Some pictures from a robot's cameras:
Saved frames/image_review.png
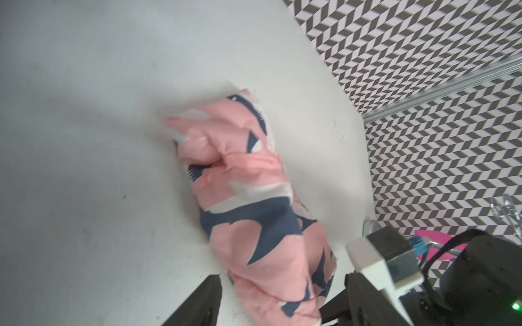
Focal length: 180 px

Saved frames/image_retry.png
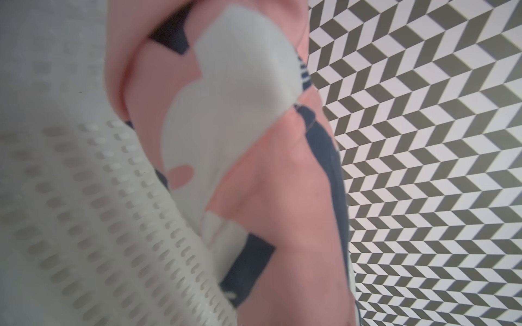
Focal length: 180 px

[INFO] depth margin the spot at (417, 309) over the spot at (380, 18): 201 millimetres
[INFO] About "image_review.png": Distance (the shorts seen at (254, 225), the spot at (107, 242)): 97 millimetres
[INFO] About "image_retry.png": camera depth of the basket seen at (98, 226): 141 millimetres
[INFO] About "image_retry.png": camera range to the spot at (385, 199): 377 millimetres
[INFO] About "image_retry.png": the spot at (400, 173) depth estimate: 341 millimetres
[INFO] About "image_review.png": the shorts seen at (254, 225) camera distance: 142 millimetres
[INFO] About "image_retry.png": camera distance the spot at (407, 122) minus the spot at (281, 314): 231 millimetres
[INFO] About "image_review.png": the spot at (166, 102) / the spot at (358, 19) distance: 489 millimetres
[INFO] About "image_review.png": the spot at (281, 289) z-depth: 142 millimetres
